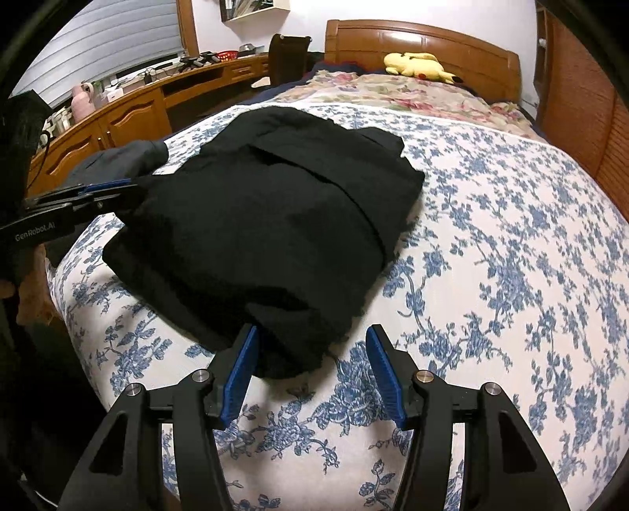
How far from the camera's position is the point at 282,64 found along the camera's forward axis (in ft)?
3.350

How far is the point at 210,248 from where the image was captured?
130mm

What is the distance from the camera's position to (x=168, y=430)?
0.096 meters

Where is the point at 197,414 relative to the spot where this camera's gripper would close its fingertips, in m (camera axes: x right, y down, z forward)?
(-0.034, 0.010, -0.074)

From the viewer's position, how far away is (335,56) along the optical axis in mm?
1372

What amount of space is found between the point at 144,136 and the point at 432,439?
4.330 feet

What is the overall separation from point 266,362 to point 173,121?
54.66 inches

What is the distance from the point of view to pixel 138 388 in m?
0.062

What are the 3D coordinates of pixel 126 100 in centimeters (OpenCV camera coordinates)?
(-79.4, -67.4, 68.6)

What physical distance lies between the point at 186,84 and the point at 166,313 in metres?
1.386

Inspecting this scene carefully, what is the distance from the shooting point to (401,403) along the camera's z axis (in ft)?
0.208

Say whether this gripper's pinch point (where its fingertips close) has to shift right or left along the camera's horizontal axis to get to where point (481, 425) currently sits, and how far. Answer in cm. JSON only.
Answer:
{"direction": "right", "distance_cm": 5.3}

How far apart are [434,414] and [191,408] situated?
72 mm

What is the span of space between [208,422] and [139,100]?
127.0 cm

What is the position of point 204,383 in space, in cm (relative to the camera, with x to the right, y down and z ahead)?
(-3.5, 4.3, 6.9)

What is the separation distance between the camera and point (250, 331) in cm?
10.7

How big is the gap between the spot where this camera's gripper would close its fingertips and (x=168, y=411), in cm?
8.6

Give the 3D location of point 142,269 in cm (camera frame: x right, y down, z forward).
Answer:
(-12.3, 1.1, 15.3)

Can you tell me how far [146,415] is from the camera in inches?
2.10

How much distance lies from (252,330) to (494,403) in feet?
0.342

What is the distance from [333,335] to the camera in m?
0.118
